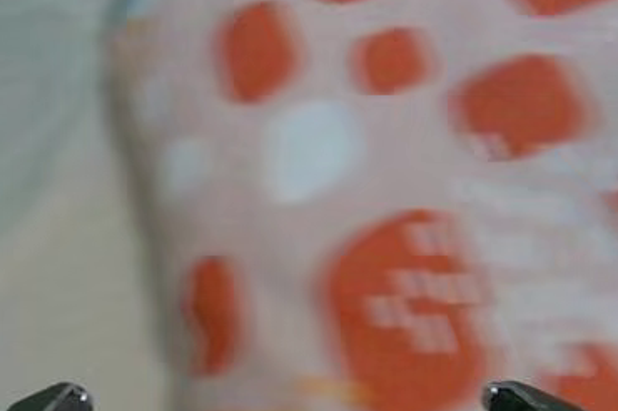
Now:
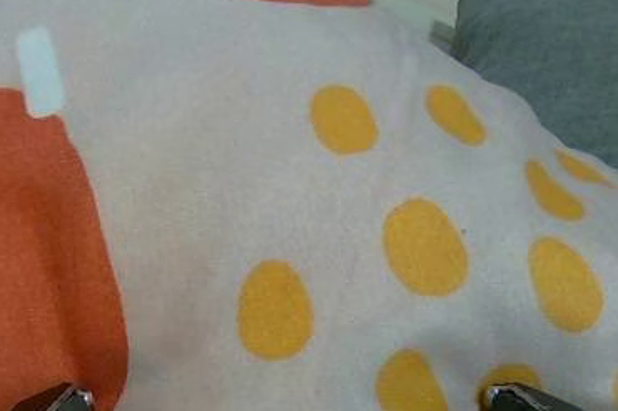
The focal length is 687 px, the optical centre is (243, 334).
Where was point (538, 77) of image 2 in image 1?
out of view
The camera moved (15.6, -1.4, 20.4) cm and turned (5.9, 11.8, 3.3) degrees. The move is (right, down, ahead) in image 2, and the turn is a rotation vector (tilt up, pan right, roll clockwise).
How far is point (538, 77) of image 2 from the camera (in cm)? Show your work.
In image 1: out of view, so can't triangulate
Depth by eye ≈ 27.0 cm
